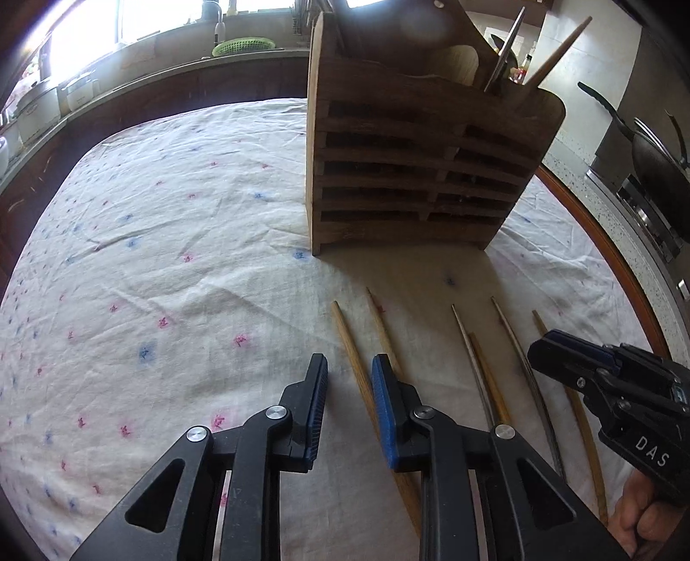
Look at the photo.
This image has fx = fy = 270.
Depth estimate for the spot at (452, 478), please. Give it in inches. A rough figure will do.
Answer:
about 2 in
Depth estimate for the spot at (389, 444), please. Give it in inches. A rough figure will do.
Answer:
about 3 in
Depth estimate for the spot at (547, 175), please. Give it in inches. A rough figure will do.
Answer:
about 13 in
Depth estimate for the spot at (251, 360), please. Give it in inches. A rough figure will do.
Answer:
about 5 in
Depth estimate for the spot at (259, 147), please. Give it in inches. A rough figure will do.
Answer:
about 9 in
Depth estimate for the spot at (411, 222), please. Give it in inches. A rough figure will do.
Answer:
about 6 in
